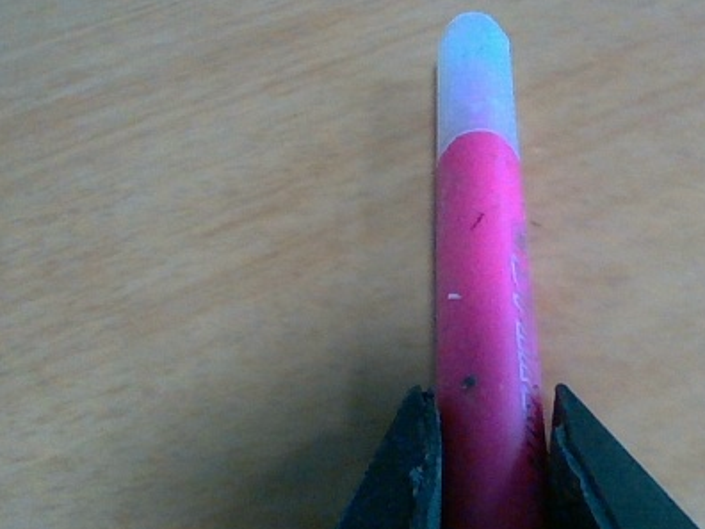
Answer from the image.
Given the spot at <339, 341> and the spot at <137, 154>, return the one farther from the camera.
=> The spot at <137, 154>.
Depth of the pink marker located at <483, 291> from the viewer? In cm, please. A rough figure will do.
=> 10 centimeters.
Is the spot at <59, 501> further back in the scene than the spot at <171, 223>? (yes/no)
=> No.
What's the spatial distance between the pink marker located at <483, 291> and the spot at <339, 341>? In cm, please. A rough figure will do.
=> 3 centimeters.
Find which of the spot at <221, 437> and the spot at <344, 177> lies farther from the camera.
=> The spot at <344, 177>.
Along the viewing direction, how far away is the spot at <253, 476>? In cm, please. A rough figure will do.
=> 11 centimeters.
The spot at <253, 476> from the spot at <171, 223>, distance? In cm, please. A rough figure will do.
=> 6 centimeters.
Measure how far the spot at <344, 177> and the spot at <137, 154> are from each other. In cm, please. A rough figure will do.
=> 5 centimeters.
